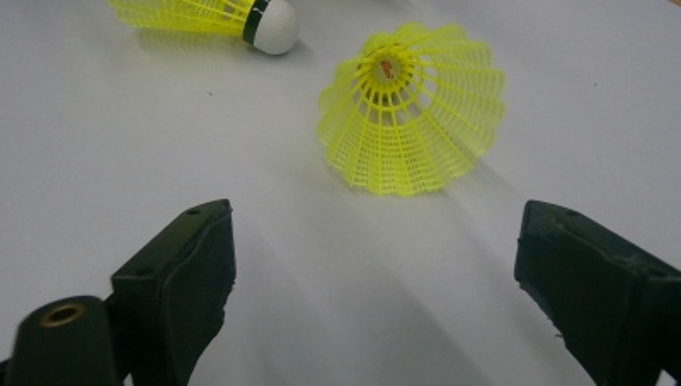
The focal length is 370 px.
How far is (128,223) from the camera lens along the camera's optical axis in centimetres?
12.8

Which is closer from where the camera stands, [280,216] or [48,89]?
[280,216]

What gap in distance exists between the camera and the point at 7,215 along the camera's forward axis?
4.93 inches

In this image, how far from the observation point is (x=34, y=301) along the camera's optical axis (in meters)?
0.110

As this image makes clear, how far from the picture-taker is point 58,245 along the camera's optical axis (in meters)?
0.121

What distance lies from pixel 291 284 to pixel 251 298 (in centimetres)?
1.4

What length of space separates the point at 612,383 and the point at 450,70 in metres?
0.110

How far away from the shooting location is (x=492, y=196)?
155 millimetres

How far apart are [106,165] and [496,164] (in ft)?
0.533

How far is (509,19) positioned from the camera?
25.3 cm

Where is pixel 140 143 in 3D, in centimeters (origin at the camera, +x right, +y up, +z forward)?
(-8.1, 2.0, 15.0)

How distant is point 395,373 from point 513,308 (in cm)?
4.8

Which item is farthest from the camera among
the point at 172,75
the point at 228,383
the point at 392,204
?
the point at 172,75

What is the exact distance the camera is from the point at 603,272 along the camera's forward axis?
0.226 ft

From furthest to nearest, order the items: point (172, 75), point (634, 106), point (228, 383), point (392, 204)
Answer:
point (634, 106) → point (172, 75) → point (392, 204) → point (228, 383)

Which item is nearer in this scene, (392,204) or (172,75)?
(392,204)

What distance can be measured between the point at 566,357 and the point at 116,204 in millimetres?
161

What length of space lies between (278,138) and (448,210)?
7.7cm

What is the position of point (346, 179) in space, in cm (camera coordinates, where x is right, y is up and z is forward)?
(0.2, 0.5, 14.4)

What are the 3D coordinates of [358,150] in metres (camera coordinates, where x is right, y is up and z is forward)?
(0.007, 0.017, 0.152)

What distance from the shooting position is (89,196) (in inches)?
5.24

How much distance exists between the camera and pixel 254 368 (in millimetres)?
106

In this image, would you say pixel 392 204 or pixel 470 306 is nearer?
pixel 470 306
